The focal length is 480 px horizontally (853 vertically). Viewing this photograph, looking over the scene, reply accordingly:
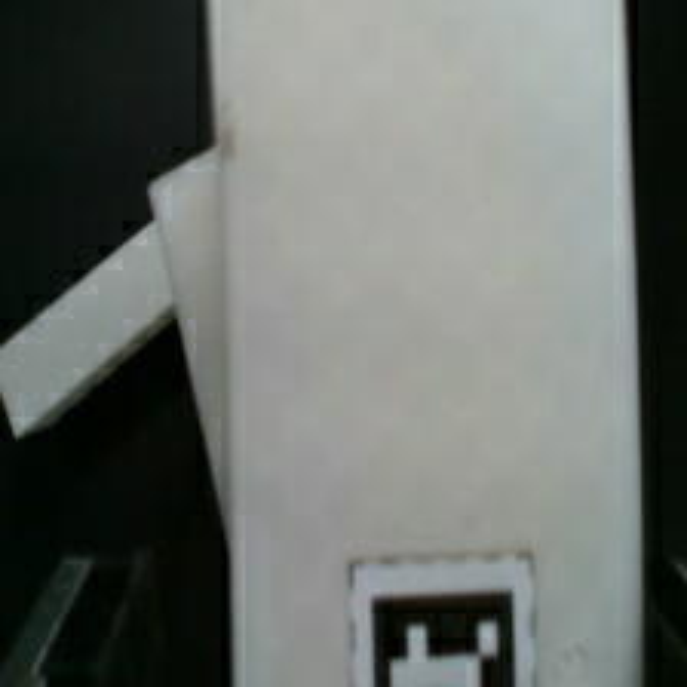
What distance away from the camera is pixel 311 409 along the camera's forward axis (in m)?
0.062

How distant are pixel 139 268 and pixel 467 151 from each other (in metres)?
0.163

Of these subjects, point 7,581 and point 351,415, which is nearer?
point 351,415

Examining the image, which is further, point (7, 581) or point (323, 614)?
point (7, 581)

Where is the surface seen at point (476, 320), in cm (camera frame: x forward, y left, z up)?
(6.3, -1.7, 0.1)

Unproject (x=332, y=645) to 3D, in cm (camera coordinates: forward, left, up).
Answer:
(6.3, 0.2, -2.2)

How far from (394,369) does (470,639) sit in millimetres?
23

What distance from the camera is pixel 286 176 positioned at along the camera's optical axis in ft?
0.201

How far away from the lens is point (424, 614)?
0.064 m

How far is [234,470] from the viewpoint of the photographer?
61 millimetres

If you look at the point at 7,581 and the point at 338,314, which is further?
the point at 7,581

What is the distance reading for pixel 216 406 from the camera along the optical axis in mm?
92

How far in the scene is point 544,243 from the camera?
2.52 inches

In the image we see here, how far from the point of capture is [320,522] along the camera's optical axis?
0.204 ft

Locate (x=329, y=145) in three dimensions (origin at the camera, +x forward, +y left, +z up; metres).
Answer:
(0.061, 0.002, 0.014)

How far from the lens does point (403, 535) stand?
6.3 cm

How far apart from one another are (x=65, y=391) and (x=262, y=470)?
164 mm

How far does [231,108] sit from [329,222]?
1.4 centimetres

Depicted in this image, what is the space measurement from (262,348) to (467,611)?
0.109 feet

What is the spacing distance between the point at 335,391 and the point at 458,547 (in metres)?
0.020

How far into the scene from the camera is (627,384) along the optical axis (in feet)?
0.215
